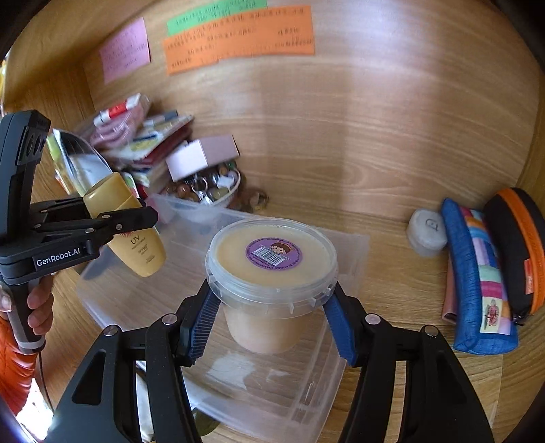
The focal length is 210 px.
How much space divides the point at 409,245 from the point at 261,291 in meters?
0.246

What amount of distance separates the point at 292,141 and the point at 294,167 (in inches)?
1.46

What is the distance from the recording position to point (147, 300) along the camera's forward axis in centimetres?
21.8

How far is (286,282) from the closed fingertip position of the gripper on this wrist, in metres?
0.044

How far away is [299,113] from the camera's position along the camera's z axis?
22.4cm

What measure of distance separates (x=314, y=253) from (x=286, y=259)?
15mm

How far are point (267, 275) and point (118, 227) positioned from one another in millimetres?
123

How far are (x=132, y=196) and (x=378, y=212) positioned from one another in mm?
303

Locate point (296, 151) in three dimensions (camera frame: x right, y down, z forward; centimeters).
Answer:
(3.5, -9.8, 26.1)

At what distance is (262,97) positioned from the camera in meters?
0.223

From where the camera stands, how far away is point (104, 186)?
126 mm

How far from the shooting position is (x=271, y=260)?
99 mm

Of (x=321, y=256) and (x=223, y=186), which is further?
(x=223, y=186)

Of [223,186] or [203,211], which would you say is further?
[223,186]

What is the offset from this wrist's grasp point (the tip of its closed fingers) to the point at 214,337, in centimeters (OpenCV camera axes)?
(-5.7, 7.5, 5.6)

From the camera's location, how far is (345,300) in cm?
8.8

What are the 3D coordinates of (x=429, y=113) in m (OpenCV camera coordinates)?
(0.179, -0.127, 0.158)

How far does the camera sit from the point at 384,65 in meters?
0.146

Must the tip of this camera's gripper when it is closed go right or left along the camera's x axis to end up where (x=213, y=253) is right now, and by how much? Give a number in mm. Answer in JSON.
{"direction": "left", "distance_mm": 29}

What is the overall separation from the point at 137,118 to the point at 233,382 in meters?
0.335

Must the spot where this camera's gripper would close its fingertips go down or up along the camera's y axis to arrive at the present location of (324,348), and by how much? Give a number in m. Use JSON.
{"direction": "down", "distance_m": 0.078}

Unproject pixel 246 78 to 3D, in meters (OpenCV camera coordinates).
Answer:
(-0.028, -0.180, 0.209)

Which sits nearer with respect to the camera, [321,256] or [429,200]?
[321,256]

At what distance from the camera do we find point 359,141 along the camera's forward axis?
22.1cm

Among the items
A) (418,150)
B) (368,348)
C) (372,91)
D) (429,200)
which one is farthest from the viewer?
(429,200)

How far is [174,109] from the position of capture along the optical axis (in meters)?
0.266

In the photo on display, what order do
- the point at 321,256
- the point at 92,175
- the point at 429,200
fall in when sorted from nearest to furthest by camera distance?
1. the point at 321,256
2. the point at 429,200
3. the point at 92,175
